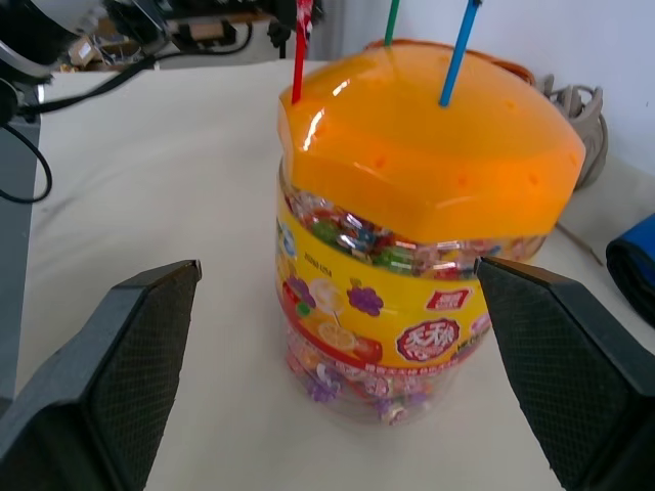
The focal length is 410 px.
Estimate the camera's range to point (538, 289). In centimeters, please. 7.6 centimeters
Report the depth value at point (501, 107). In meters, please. 0.164 meters
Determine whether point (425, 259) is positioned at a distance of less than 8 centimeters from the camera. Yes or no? no
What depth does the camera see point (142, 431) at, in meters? 0.067 meters
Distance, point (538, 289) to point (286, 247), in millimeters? 151 millimeters
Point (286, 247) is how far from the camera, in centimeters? 21.4 centimeters
